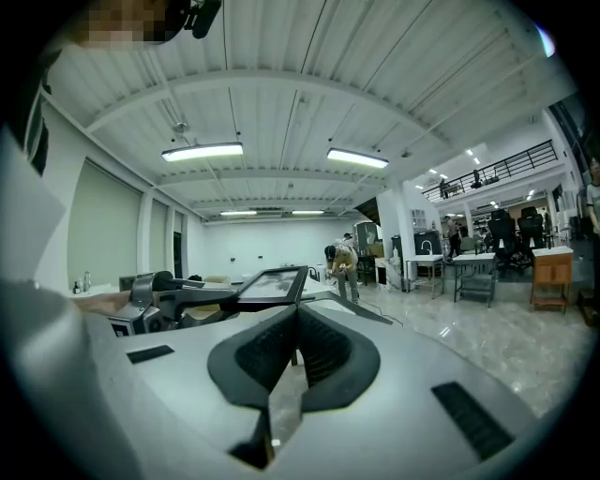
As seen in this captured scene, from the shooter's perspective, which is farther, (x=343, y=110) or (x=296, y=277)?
(x=343, y=110)

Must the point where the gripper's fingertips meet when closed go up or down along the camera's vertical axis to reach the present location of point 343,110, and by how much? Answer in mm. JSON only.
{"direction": "up", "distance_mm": 1676}

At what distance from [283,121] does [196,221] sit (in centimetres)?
449.1

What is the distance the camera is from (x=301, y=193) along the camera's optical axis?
4.098m

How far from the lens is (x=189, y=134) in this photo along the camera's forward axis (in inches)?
49.56

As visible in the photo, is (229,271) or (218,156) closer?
(218,156)

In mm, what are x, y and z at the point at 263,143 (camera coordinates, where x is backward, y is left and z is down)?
(-1973, 565, -1482)

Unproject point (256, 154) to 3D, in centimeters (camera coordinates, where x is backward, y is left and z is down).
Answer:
(-220.3, 75.0, -144.8)

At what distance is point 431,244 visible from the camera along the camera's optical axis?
233.8 cm

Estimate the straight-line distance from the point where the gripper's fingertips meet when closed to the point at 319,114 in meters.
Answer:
2.161

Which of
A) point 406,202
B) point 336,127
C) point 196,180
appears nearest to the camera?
point 336,127

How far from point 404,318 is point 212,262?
5331 mm

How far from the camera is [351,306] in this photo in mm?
932

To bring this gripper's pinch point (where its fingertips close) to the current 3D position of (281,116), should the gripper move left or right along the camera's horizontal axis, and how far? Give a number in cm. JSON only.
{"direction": "left", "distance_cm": 22.3}

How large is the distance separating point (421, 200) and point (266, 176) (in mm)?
5145

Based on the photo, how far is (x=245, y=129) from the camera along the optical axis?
1.632 m

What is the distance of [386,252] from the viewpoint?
3694 mm

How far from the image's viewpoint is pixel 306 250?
4.859 metres

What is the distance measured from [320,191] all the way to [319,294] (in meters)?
3.346

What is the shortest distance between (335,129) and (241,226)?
157.49 inches

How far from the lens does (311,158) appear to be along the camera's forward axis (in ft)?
8.123

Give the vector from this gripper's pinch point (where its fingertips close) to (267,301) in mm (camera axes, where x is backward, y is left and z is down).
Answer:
(-77, 37, 35)

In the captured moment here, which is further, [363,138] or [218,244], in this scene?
[218,244]

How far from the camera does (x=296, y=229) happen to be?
16.009ft

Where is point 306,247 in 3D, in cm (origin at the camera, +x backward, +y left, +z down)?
(-486.7, -22.2, 36.0)

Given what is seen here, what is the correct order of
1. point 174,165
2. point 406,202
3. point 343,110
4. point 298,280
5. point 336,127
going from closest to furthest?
point 298,280
point 343,110
point 336,127
point 174,165
point 406,202

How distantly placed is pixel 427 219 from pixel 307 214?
433.3 cm
